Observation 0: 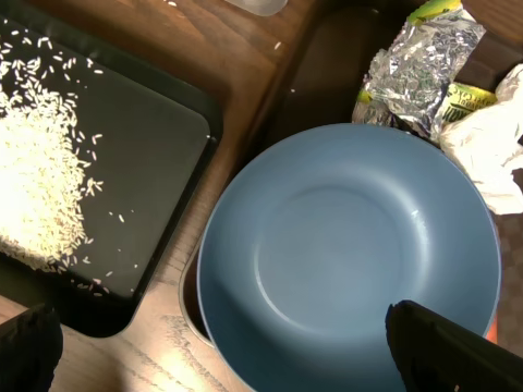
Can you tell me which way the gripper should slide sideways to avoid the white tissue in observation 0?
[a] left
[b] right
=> [a] left
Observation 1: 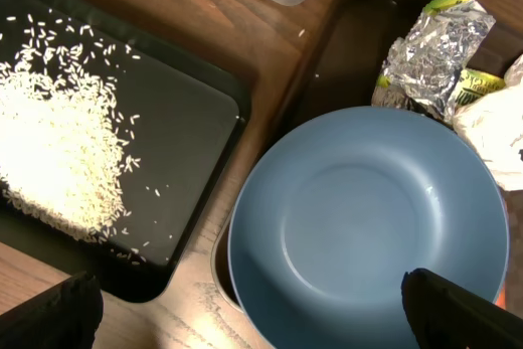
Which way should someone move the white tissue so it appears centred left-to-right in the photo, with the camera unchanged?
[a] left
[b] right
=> [a] left
